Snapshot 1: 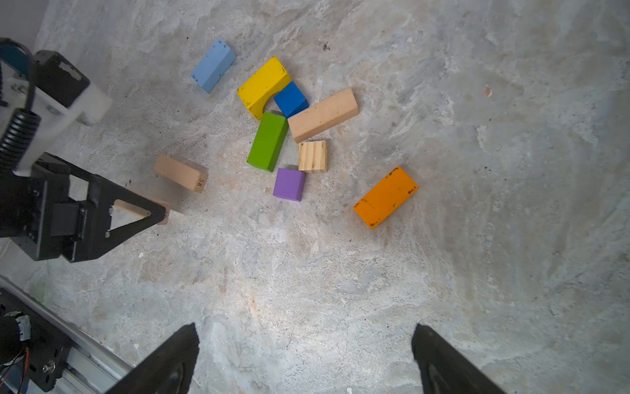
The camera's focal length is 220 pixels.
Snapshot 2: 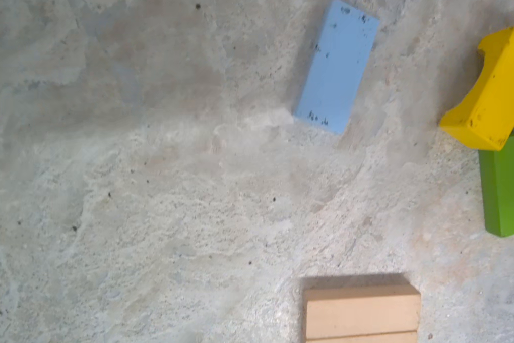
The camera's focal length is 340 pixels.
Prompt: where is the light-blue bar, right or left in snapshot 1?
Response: left

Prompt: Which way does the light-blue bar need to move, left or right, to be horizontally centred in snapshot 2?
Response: left

